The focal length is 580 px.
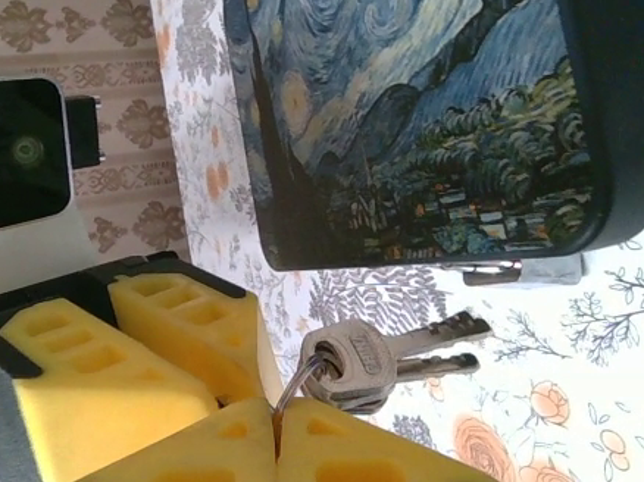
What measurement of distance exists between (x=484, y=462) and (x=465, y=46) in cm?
20.8

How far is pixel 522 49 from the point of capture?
0.366 ft

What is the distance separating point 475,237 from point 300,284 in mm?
295

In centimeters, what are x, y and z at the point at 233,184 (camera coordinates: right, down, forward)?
(-8.1, -5.2, 51.7)

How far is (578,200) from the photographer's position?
107 mm

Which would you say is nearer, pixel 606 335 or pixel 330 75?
pixel 330 75

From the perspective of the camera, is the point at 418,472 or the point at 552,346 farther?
the point at 552,346

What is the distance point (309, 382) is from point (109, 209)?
0.698 m

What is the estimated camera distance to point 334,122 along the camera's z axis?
0.588 ft

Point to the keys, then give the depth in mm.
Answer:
(381,363), 103 mm

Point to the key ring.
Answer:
(299, 376)

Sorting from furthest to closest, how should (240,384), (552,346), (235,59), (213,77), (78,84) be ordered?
1. (78,84)
2. (213,77)
3. (235,59)
4. (552,346)
5. (240,384)

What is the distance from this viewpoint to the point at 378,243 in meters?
0.169

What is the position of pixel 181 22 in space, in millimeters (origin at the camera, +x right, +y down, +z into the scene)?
(-147, -229, 579)

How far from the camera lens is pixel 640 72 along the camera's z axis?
10.7cm

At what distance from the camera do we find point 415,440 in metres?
0.321

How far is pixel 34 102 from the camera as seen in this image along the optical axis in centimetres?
15.2

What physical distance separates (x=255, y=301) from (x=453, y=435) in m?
0.182

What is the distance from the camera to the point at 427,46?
13.5 centimetres
